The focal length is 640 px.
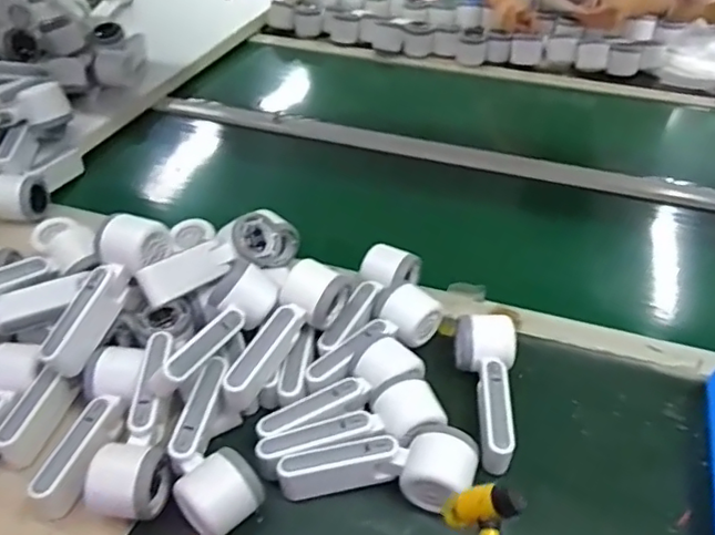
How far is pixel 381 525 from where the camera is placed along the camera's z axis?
21.03 inches

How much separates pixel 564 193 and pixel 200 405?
3.923 feet

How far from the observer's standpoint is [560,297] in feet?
5.45

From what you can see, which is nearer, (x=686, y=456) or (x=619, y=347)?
(x=686, y=456)

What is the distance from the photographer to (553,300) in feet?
5.50

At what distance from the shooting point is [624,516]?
54.4cm

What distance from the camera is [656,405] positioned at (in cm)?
62.7

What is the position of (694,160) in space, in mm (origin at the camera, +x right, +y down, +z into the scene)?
(666, -211, 1263)

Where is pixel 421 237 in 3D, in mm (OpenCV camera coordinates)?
(155, -70, 1539)

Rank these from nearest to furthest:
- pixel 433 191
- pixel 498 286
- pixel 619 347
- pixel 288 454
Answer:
1. pixel 288 454
2. pixel 619 347
3. pixel 433 191
4. pixel 498 286

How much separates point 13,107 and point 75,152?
9.9 centimetres

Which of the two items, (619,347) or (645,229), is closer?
(619,347)

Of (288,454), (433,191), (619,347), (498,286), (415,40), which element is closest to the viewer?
(288,454)

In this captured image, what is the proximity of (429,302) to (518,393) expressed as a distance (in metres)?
0.13

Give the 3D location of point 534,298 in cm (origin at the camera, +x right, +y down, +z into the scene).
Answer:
(46.8, 8.3, 167.3)

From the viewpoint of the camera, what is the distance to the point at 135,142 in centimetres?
111.0

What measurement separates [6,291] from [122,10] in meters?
0.97

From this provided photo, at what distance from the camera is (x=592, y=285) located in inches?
65.04

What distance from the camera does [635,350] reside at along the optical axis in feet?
2.23

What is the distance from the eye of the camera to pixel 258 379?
599mm

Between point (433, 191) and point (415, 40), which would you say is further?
point (433, 191)

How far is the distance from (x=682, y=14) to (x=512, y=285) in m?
0.71

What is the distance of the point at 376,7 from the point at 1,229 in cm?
101.2
